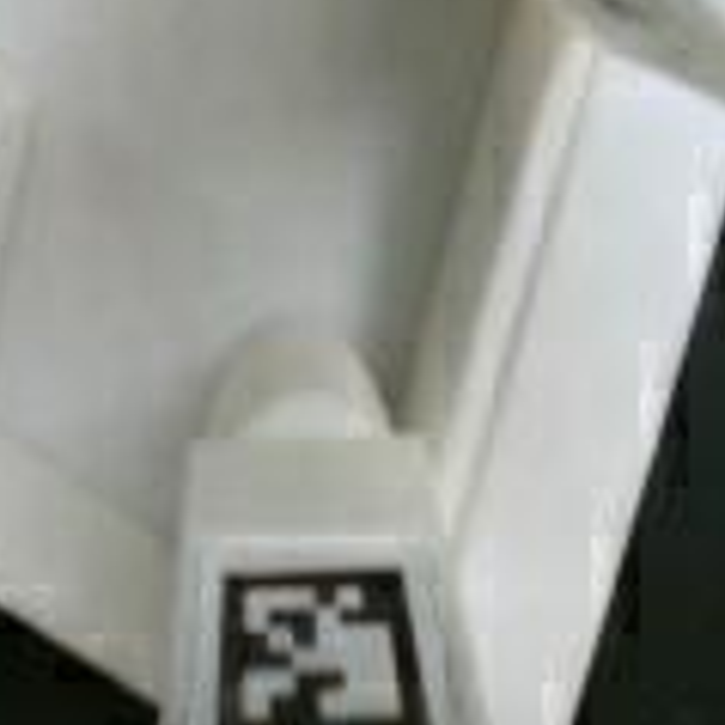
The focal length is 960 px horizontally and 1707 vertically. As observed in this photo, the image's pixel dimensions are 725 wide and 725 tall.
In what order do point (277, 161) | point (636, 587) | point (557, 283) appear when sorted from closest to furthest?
point (557, 283)
point (277, 161)
point (636, 587)

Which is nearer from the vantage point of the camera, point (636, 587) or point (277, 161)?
point (277, 161)

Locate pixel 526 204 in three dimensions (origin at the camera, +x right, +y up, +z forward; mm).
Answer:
(21, 12, 129)

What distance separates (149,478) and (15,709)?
3.4cm

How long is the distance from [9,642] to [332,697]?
97 millimetres

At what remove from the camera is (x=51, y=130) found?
14.4 cm

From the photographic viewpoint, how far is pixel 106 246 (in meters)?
0.147

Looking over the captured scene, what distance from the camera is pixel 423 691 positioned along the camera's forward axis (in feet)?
0.261

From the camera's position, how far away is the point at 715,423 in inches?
6.55

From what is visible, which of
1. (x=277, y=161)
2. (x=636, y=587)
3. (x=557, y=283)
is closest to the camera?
(x=557, y=283)

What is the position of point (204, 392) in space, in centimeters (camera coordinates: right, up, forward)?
(-2.5, -0.3, 15.3)

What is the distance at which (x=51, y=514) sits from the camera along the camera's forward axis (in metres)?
0.141

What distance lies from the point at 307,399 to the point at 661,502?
68 millimetres

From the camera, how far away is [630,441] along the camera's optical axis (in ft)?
0.433

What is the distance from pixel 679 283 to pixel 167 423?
7.6cm

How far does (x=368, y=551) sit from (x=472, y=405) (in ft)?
0.145

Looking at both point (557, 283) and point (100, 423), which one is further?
point (100, 423)

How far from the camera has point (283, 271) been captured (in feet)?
0.498

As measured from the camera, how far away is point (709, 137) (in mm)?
127

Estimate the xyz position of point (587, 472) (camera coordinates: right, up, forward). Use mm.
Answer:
(30, -8, 132)

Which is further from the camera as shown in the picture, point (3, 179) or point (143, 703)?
point (143, 703)

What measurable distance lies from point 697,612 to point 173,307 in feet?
0.308

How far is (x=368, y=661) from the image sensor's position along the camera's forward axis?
0.267ft
